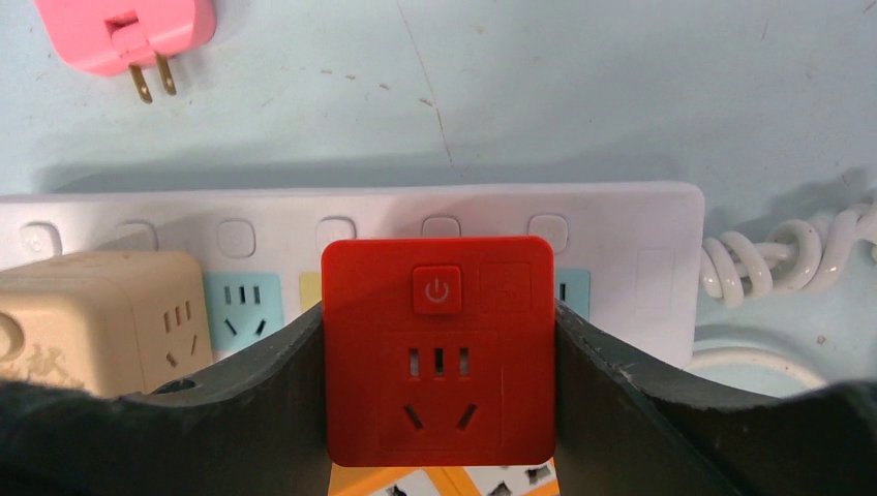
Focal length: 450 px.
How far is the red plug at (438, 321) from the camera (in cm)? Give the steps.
Real size ≈ 5.7 cm
Edge pixels: (437, 239), (441, 465)
Size in pixels = √((441 − 437)² + (465 − 239)²) = 226 px
Distance from the camera = focal length × real size / size in pixels = 450 × 5.7 / 226 = 11.3 cm
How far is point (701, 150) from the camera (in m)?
0.194
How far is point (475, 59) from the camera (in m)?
0.192
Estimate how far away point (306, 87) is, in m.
0.197
